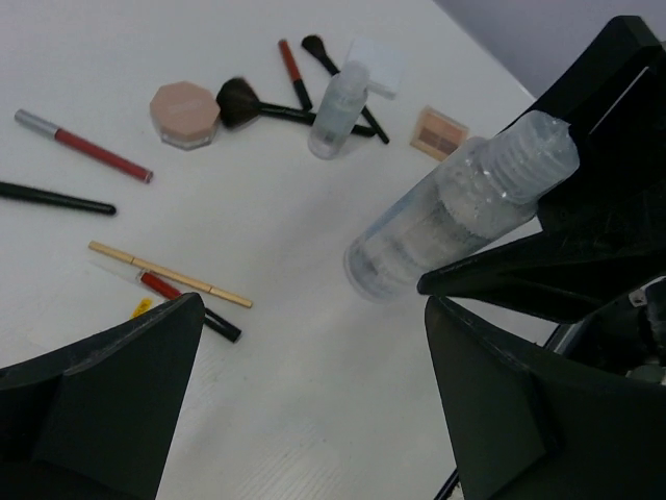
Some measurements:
Question: If this photo were rotated 90 degrees clockwise, would the long brush at [241, 106] end up below or above the white bottle at [346, 96]?
A. above B. below
Answer: A

Question: If the white bottle at [346, 96] and the long brush at [241, 106] traded places, would the long brush at [241, 106] then be on the left or right of the white bottle at [346, 96] in the photo?
A. left B. right
Answer: B

